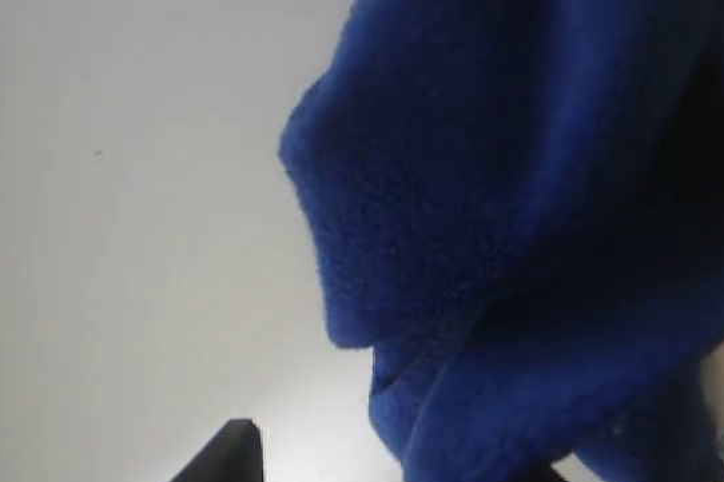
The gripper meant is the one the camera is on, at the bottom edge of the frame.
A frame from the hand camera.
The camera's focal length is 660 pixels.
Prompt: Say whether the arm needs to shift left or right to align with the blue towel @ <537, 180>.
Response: right

